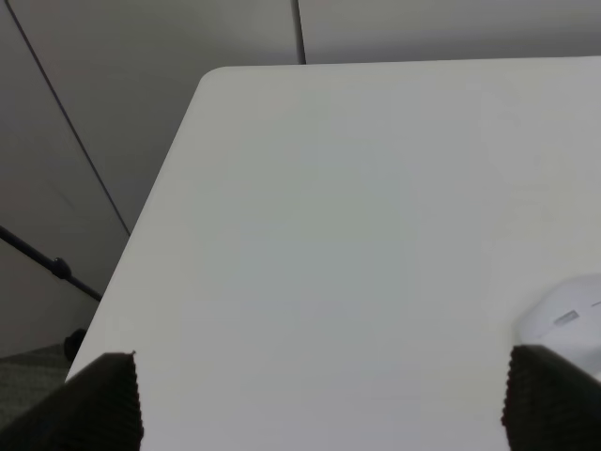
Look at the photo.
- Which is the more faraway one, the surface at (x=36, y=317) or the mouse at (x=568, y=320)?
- The surface at (x=36, y=317)
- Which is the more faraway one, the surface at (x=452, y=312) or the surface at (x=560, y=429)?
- The surface at (x=452, y=312)
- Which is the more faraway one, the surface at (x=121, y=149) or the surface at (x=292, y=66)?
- The surface at (x=121, y=149)
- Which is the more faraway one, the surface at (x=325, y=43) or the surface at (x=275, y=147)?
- The surface at (x=325, y=43)
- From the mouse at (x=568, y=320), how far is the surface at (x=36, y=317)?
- 39.5 in
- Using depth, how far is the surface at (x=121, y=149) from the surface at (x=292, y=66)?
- 12.2 in
